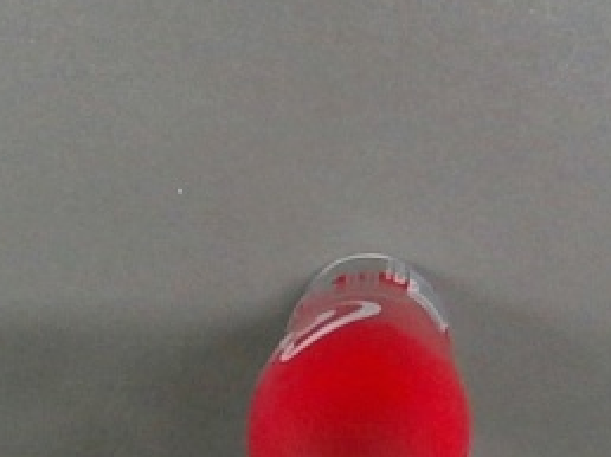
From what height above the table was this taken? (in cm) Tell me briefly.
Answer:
It's 31.0cm up.
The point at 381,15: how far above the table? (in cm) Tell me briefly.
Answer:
Its height is 0.0cm.
